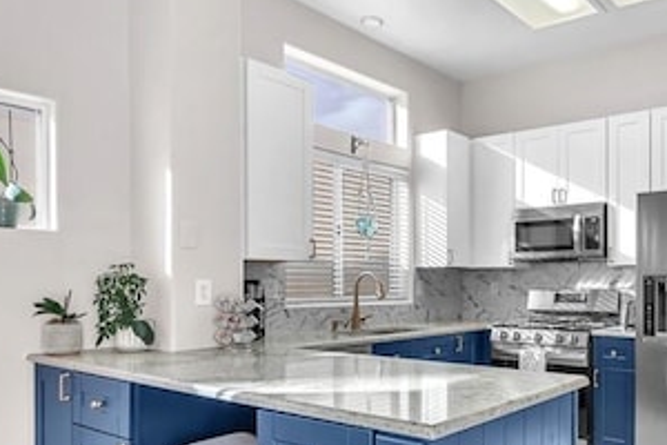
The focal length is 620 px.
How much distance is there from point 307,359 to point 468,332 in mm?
2110

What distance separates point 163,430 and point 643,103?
385cm

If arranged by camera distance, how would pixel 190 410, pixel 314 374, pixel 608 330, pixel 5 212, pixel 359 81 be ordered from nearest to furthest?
pixel 314 374 → pixel 190 410 → pixel 5 212 → pixel 608 330 → pixel 359 81

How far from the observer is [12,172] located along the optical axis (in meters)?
3.14

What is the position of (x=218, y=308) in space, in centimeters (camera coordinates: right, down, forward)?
(-52, 42, 310)

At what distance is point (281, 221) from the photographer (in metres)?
3.62

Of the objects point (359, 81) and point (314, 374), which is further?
point (359, 81)

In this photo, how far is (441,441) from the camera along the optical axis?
1306mm

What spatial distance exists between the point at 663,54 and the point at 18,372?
14.3 feet

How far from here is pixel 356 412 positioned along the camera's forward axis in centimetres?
142

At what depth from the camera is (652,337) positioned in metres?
3.37

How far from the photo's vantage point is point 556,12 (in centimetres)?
408

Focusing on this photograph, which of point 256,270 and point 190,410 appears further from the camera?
point 256,270

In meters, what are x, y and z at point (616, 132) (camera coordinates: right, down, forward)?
(1.96, -0.63, 4.07)

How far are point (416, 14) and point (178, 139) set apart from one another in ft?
6.54

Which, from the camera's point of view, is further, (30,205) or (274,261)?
(274,261)

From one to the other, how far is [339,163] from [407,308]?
1.24 metres

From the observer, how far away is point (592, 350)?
12.3 feet

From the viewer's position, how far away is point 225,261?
3.22 meters

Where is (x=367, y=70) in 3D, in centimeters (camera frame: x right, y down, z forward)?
(29, -108, 471)

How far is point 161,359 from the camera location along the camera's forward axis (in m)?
2.64

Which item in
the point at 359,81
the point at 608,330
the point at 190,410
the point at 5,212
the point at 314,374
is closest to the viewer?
the point at 314,374

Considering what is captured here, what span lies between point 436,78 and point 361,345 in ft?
8.92
